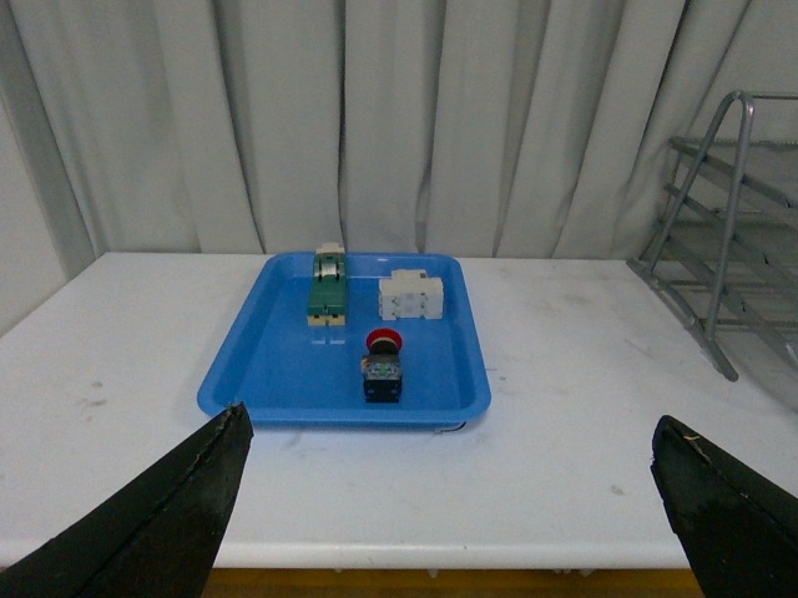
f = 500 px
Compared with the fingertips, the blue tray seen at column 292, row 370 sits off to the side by 12 cm left.
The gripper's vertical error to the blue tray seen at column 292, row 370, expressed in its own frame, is 25 cm down.
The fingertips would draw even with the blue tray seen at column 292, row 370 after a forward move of 35 cm.
